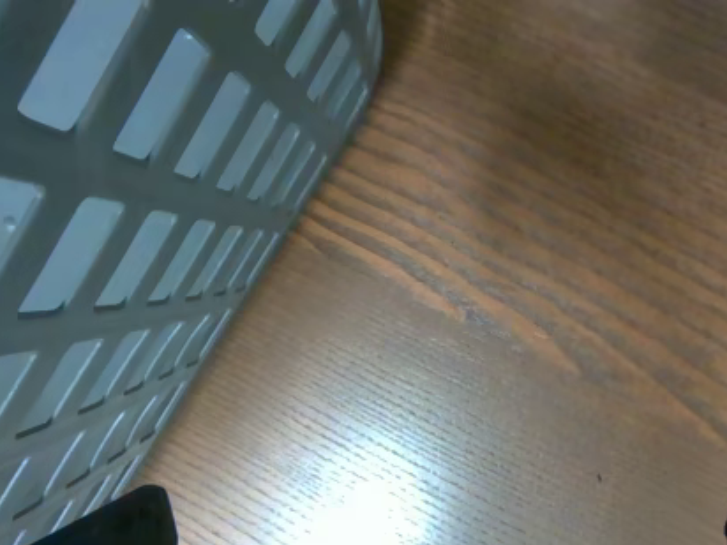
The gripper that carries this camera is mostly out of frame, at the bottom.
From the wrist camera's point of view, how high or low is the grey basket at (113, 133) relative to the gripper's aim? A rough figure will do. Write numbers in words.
Fifty-seven millimetres up
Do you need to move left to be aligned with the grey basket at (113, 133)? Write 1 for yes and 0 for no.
1
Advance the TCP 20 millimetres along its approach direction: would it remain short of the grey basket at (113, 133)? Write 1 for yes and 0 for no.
1
